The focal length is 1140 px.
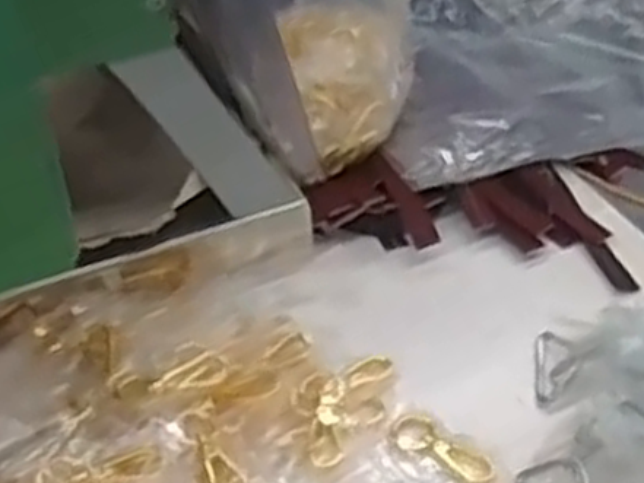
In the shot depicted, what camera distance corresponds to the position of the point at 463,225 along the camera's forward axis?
0.682 metres

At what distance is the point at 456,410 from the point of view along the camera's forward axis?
0.577 meters

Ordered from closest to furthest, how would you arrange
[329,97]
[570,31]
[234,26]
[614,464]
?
1. [614,464]
2. [234,26]
3. [329,97]
4. [570,31]

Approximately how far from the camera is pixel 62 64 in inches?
20.53

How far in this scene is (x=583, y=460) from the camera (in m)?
0.521

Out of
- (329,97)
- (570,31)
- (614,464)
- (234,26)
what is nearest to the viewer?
(614,464)

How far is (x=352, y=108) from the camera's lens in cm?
68.2

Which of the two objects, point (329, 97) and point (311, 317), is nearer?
point (311, 317)

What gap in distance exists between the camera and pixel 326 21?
732 millimetres

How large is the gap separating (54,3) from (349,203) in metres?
0.226

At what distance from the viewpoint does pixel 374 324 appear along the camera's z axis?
620mm

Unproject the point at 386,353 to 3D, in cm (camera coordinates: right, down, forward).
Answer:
(3.4, 6.0, 60.2)

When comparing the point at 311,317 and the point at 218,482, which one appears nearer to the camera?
the point at 218,482

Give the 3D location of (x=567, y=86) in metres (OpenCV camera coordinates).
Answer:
(0.172, -0.109, 0.796)

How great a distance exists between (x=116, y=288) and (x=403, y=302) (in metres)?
0.159

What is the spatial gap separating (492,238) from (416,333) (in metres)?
0.094

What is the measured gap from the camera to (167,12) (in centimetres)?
53.6

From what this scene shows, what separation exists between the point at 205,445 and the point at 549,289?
8.69 inches

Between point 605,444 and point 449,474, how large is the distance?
79mm

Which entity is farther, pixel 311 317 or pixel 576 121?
pixel 576 121

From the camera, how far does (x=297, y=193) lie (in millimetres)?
646

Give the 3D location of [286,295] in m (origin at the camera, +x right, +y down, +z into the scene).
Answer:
(-0.019, 0.030, 0.632)

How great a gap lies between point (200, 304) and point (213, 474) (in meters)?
0.104
